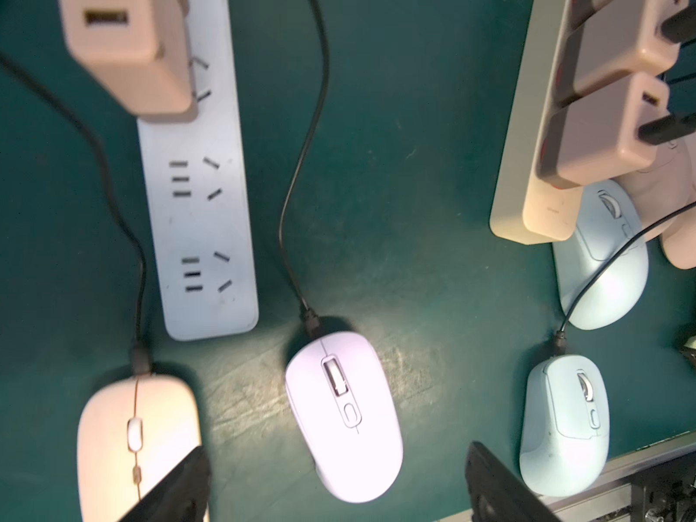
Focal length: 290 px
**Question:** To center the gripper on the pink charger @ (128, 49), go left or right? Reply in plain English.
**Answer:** Relative to the end effector, the pink charger @ (128, 49) falls on the left.

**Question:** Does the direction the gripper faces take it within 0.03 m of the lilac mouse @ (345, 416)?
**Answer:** No

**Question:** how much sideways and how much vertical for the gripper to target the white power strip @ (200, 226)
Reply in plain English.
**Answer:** For a straight-on approach to the white power strip @ (200, 226), shift the end effector 0.065 m to the left and 0.048 m up.

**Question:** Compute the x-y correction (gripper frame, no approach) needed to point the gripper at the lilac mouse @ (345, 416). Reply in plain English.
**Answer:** The alignment correction needed for the lilac mouse @ (345, 416) in the gripper's frame is 0.005 m to the right and 0.049 m down.

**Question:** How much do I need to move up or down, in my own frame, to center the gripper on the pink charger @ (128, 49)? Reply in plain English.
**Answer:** In the wrist camera image, the vertical offset of the pink charger @ (128, 49) from the gripper's pointing line is 0.108 m up.

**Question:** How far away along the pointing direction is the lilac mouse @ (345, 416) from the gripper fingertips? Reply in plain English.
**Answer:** To be level with the lilac mouse @ (345, 416), the gripper must still advance 0.054 m.

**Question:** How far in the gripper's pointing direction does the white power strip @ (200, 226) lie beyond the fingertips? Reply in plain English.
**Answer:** The forward offset of the white power strip @ (200, 226) from the gripper's fingertips along the gripper's pointing direction is 0.074 m.

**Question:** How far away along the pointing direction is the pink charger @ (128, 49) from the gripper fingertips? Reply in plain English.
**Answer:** The remaining forward travel before the fingers are even with the pink charger @ (128, 49) is 0.049 m.

